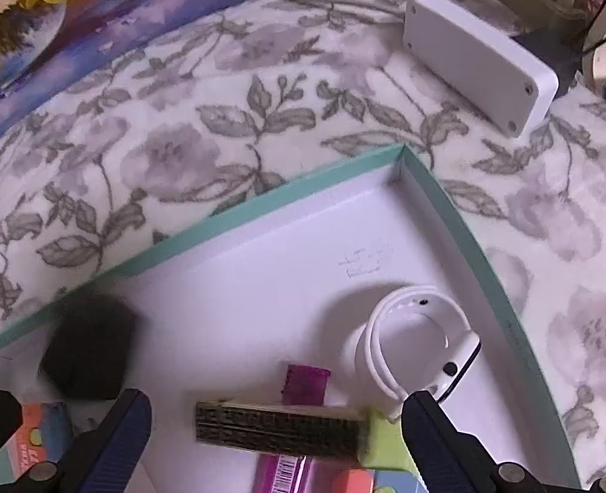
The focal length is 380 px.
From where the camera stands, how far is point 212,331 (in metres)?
0.190

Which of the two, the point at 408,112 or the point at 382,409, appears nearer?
the point at 382,409

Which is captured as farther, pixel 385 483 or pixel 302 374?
pixel 302 374

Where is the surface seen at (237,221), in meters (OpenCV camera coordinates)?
(-0.033, -0.013, 0.191)

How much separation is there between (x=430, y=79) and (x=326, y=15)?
11.6cm

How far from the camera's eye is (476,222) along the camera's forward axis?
0.200 m

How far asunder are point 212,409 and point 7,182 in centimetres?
29.5

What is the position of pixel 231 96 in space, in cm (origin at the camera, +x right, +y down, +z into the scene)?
(-5.0, -11.1, 26.1)

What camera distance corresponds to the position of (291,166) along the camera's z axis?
0.752 feet

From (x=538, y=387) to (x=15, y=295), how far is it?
329 millimetres

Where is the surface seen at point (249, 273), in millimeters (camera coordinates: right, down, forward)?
(-28, 14, 201)

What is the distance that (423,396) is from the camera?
0.335 ft

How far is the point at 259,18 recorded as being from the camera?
304 mm

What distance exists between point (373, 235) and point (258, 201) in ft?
0.206

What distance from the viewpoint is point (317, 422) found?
0.471ft

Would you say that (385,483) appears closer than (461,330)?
Yes

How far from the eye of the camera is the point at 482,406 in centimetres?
15.8

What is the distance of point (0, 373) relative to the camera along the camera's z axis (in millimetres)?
187

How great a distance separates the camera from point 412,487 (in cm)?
13.2

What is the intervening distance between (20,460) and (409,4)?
38.8 centimetres

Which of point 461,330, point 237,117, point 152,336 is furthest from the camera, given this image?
point 237,117

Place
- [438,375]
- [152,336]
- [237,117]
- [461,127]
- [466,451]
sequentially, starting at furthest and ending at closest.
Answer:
[237,117]
[461,127]
[152,336]
[438,375]
[466,451]

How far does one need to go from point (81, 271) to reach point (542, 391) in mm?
269
